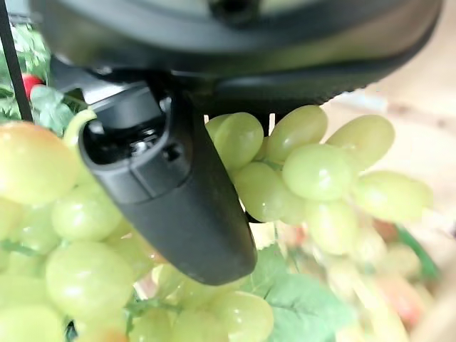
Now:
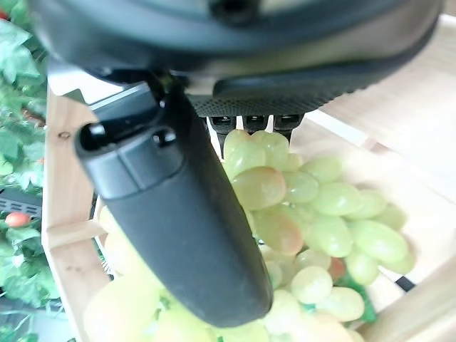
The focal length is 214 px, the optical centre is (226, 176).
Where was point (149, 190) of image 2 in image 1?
moved
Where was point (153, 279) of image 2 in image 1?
hidden
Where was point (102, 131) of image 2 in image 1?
on the gripper
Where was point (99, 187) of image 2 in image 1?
on the gripper
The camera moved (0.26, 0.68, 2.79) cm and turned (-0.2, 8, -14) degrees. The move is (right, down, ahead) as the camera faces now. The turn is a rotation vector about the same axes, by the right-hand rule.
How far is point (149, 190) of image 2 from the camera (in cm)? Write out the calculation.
In image 1: it moved, so can't triangulate
Estimated depth: about 5.2 cm
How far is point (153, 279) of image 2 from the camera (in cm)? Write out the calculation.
In image 1: hidden, so can't triangulate
Estimated depth: about 9.7 cm
